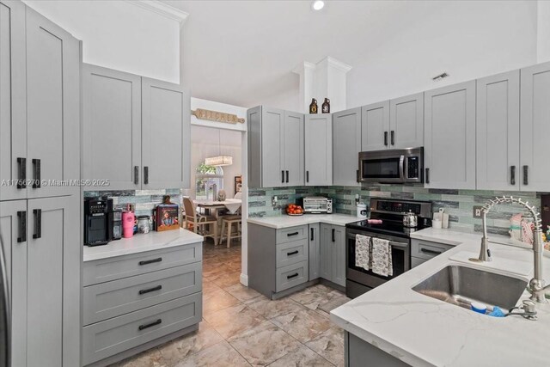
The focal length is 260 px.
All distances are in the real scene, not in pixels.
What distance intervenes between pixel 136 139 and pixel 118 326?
152cm

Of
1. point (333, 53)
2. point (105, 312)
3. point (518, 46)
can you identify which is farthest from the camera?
point (333, 53)

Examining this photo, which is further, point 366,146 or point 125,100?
point 366,146

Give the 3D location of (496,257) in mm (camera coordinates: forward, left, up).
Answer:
(1757, -1489, -497)

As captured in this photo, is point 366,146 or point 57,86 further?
point 366,146

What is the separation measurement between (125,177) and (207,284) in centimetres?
203

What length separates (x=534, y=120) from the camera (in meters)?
2.14

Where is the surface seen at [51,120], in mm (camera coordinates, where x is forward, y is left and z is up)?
(1581, 1351, 380)

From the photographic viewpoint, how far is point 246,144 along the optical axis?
3.55 m

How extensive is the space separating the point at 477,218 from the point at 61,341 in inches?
144

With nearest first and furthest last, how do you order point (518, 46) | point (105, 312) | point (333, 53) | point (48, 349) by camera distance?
1. point (48, 349)
2. point (105, 312)
3. point (518, 46)
4. point (333, 53)

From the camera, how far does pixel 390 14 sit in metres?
3.35

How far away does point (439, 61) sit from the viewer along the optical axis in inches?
128

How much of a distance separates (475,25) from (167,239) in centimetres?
401

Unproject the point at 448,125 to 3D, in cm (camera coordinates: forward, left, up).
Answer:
(262, -174, 58)

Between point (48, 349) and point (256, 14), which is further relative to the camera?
point (256, 14)

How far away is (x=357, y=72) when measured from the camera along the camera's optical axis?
13.4ft

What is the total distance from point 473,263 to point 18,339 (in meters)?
2.60

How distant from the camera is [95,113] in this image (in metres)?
2.10

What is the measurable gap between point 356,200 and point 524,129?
1979mm

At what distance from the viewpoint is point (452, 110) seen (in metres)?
2.59

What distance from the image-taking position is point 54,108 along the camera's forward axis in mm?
1594

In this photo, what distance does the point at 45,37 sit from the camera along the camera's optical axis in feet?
5.00
